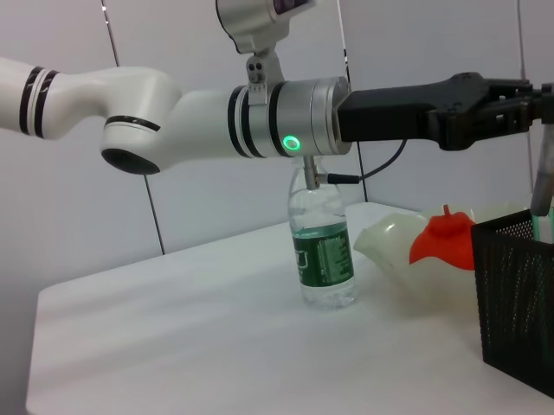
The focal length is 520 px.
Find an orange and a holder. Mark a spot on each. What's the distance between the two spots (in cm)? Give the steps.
Orange: at (441, 240), depth ≈ 54.5 cm
Holder: at (520, 295), depth ≈ 35.5 cm
Difference in the image plane ≈ 2.5 cm
Depth difference = 54.5 - 35.5 = 19.0 cm
Distance = √(difference in the image plane² + depth difference²) = √(2.5² + 19.0²) = 19.2 cm
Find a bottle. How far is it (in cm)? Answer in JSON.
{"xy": [322, 252], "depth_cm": 53.2}
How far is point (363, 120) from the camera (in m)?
0.38
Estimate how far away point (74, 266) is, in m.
0.85
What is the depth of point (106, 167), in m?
0.84
